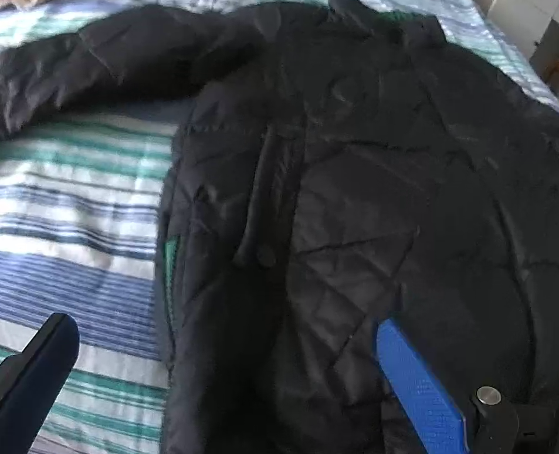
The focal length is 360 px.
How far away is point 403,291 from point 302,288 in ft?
0.176

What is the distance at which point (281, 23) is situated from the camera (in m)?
0.397

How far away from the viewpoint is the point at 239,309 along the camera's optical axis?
16.7 centimetres

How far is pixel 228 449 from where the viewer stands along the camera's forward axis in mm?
124

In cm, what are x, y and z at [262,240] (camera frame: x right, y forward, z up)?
(-0.9, 19.7, -0.7)

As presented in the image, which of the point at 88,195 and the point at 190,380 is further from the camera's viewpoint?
the point at 88,195

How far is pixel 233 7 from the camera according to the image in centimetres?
44.4

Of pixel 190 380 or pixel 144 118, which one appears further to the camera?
pixel 144 118

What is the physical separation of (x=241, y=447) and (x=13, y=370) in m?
0.095

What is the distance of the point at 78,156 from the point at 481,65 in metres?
0.571

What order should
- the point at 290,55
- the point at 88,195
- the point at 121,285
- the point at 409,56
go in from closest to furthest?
the point at 121,285
the point at 88,195
the point at 290,55
the point at 409,56

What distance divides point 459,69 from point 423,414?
1.656 ft

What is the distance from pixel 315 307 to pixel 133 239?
12.2 centimetres

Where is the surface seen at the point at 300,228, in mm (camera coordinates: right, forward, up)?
(12, 206, -1)

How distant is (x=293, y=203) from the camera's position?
216 mm

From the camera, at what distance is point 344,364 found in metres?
0.156

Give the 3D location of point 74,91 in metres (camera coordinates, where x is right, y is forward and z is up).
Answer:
(-0.165, 0.248, 0.112)

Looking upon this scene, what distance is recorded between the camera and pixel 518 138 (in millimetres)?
358

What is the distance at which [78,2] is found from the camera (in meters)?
0.377

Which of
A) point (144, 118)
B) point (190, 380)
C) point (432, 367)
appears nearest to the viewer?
point (432, 367)

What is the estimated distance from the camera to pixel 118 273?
0.198m

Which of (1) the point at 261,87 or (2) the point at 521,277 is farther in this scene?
(1) the point at 261,87

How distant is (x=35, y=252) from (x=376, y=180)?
224 mm
